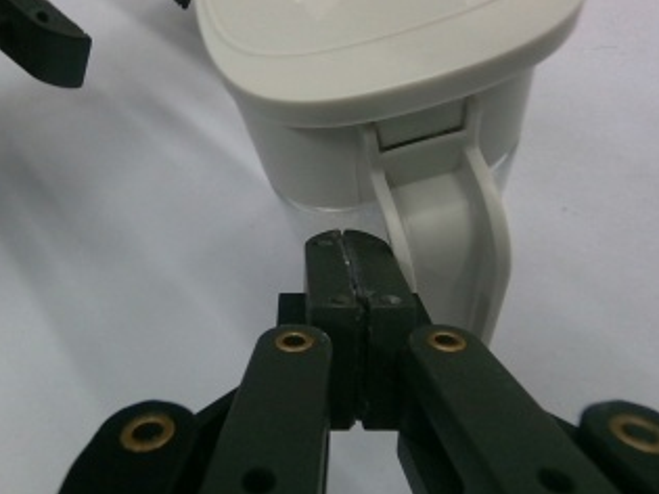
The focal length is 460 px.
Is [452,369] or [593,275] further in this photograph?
[593,275]

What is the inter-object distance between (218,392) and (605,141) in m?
0.187

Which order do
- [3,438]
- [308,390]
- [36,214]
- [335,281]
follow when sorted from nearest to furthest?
[308,390]
[335,281]
[3,438]
[36,214]

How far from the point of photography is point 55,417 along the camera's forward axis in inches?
6.91

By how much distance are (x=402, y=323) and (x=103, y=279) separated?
0.172m

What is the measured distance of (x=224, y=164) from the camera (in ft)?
0.740

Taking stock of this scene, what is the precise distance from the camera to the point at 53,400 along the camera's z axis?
0.179 m

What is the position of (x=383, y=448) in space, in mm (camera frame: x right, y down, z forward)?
(18, 66, 150)

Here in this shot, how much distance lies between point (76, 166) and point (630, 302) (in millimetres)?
266

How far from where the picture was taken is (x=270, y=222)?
20.3 centimetres

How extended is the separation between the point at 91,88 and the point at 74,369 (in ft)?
0.596

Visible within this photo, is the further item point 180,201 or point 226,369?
point 180,201

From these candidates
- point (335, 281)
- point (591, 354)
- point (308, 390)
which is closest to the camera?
point (308, 390)

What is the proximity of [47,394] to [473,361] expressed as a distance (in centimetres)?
18.4

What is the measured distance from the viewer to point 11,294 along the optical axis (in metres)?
0.210

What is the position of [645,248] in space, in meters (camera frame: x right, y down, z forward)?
(0.114, 0.000, 0.169)

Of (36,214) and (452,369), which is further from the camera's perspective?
(36,214)

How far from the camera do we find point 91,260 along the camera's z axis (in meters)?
0.211

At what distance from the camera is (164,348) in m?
0.182

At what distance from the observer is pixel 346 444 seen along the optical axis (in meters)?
0.153

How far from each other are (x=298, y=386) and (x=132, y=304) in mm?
157

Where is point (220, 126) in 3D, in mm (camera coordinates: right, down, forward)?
(-58, -64, 240)

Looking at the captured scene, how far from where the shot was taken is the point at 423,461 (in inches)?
2.71
